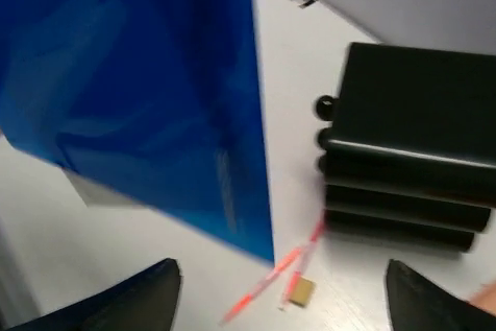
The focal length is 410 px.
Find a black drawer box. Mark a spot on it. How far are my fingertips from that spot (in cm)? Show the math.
Where the fingertips would meet: pixel (281, 269), depth ≈ 14.9 cm
Black drawer box: pixel (419, 144), depth ≈ 41.2 cm
Ahead = object depth - fingertip depth = 41.2 - 14.9 = 26.3 cm
Right of the fingertips ≈ 12.8 cm
Down from the fingertips ≈ -9.6 cm
Total distance = √(ahead² + right² + down²) = √(26.3² + 12.8² + (-9.6)²) = 30.8 cm
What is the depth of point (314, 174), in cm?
62.8
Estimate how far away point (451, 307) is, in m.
0.10
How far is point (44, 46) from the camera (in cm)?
20.5
